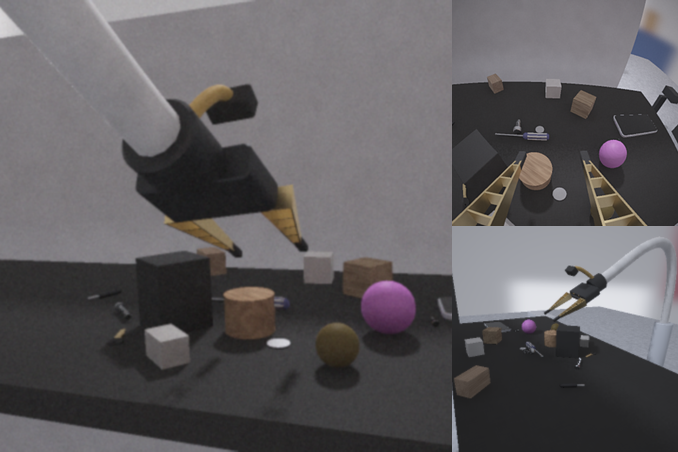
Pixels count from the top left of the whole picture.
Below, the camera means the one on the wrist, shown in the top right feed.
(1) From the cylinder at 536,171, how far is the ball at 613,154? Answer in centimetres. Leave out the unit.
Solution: 13
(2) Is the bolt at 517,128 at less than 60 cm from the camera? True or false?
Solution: true
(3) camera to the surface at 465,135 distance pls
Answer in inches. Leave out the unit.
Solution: 9
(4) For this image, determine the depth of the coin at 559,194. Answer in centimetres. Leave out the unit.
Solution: 19
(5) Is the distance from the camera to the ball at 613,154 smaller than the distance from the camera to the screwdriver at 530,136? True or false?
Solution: true
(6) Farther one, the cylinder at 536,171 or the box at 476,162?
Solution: cylinder
